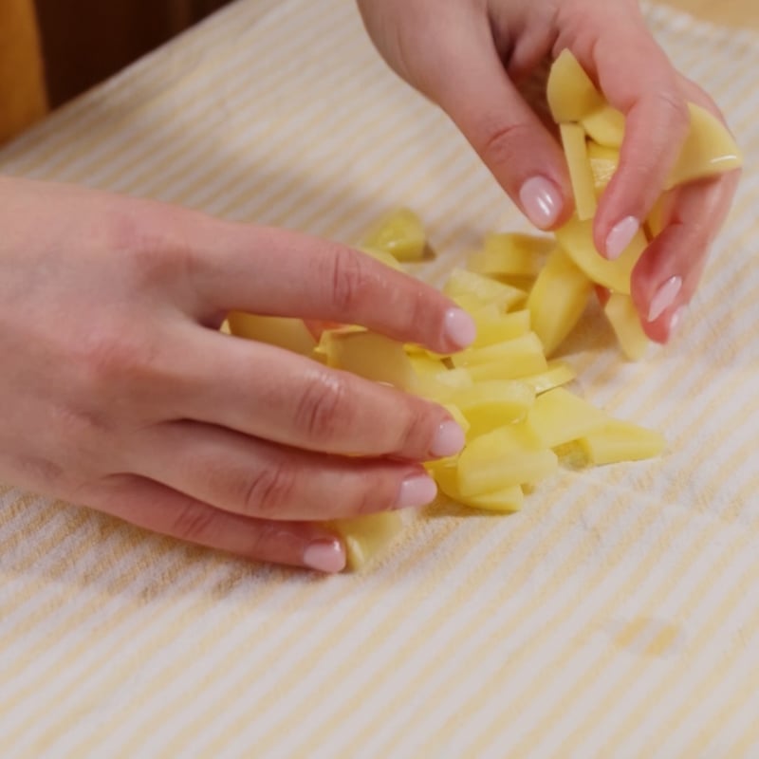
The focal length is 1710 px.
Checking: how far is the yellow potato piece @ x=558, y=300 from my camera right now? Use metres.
0.435
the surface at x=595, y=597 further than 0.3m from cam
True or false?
true
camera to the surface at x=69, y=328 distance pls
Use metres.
0.359
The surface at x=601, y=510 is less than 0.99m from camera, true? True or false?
true
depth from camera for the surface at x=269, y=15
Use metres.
0.572
